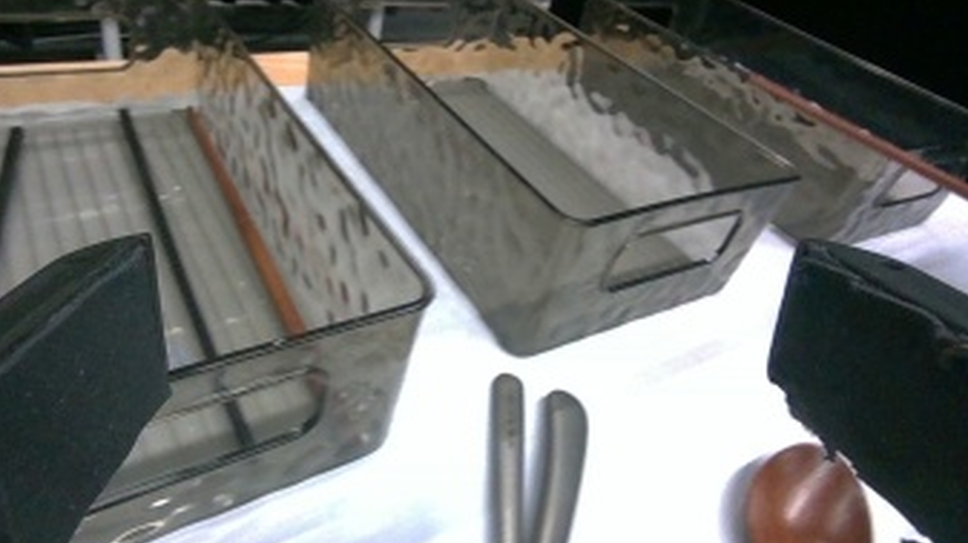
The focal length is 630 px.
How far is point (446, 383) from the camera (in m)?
0.258
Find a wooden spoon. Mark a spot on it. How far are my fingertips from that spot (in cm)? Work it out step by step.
Where the fingertips would meet: at (461, 278), depth ~ 11.4 cm
Wooden spoon: at (805, 524), depth ~ 22.0 cm
Ahead = object depth - fingertip depth = 22.0 - 11.4 = 10.6 cm
Right of the fingertips ~ 13.2 cm
Down from the fingertips ~ 9.5 cm
Straight-line distance = sqrt(ahead**2 + right**2 + down**2) = sqrt(10.6**2 + 13.2**2 + 9.5**2) = 19.4 cm
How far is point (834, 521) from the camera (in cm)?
22.1
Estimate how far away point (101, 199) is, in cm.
30.6
